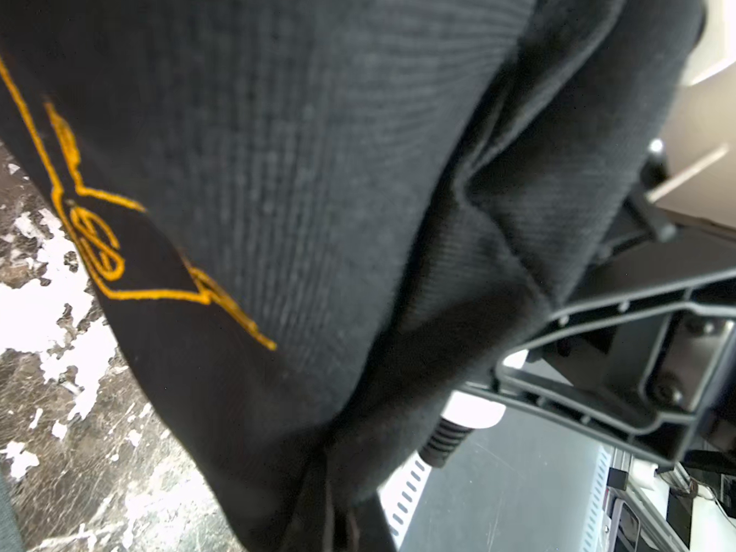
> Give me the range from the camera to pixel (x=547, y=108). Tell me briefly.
Around 61 millimeters.
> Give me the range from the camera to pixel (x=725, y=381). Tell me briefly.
Around 115 millimeters.
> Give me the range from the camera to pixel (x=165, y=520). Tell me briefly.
Around 278 millimeters.
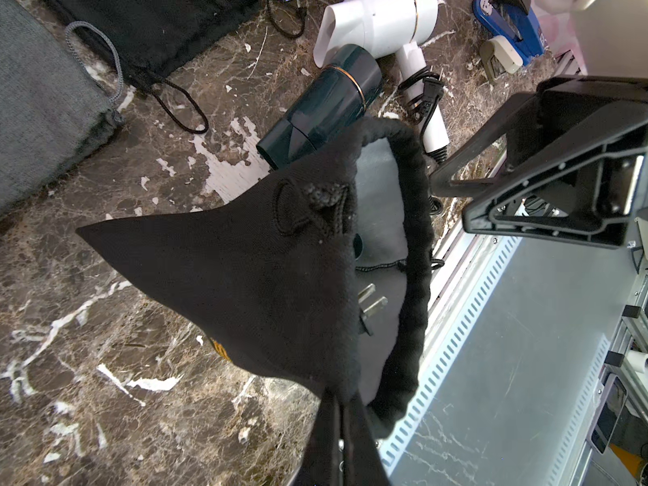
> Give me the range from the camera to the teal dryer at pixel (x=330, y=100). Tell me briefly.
Around 283 millimeters.
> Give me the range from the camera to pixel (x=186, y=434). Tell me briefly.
Around 289 millimeters.
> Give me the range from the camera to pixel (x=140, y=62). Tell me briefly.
Around 261 millimeters.
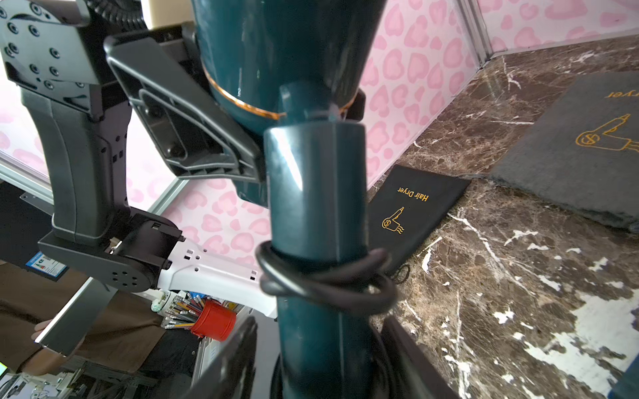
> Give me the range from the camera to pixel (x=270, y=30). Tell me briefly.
Around 64 millimeters.
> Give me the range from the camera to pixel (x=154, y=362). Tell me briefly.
Around 1072 millimeters.
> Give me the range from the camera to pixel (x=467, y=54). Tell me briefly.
Around 667 millimeters.
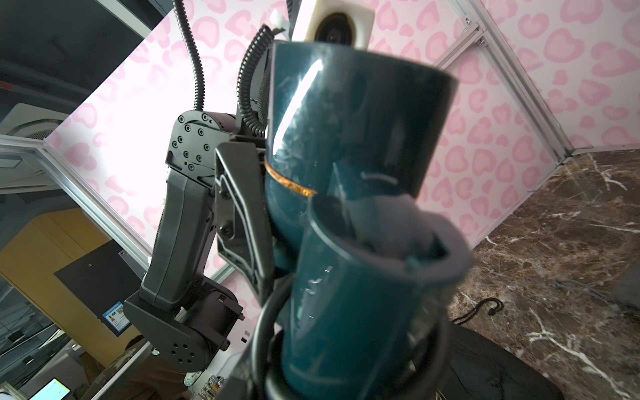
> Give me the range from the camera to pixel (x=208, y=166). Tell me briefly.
Around 225 millimeters.
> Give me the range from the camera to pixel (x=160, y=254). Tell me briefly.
Around 275 millimeters.
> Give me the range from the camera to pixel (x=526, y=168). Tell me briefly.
Around 642 millimeters.
